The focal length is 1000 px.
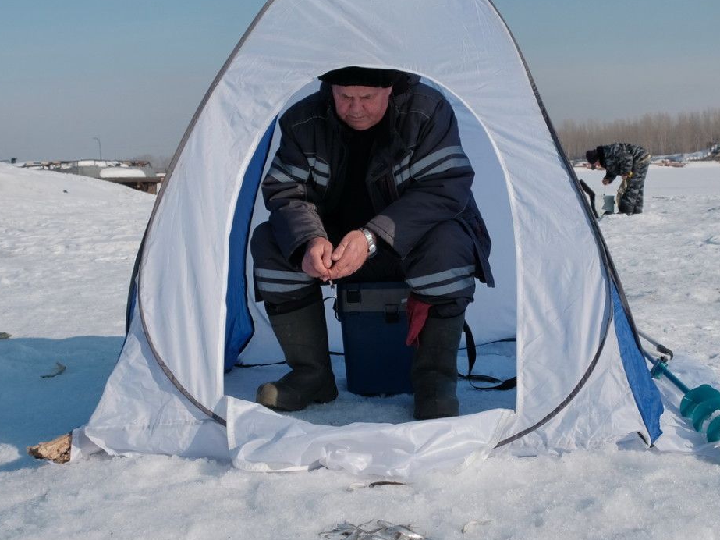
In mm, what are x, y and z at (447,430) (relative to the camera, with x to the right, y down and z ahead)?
(229, 416, 2626)

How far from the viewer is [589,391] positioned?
9.02 ft

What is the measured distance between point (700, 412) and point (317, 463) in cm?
108

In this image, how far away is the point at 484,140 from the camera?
4.37 metres

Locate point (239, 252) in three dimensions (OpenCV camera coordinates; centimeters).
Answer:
(-46, -7, 390)

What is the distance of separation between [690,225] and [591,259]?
24.1 ft

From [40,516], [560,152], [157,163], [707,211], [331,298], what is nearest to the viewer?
[40,516]

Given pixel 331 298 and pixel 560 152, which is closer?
pixel 560 152

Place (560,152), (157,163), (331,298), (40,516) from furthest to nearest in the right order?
(157,163) > (331,298) > (560,152) > (40,516)

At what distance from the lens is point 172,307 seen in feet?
9.55

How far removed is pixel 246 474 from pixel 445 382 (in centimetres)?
75

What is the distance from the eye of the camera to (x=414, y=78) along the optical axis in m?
3.27

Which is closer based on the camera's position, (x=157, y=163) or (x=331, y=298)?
(x=331, y=298)

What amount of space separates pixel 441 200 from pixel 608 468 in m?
0.95

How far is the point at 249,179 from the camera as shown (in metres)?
3.88

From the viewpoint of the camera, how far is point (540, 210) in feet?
9.49

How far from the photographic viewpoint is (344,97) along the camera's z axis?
3054 millimetres

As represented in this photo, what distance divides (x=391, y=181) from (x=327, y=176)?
0.71ft

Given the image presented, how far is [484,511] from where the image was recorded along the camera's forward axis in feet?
7.70

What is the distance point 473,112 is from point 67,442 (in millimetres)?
1462

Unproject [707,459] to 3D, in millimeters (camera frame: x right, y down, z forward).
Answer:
(917, 499, 2614)

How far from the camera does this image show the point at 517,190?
292 centimetres
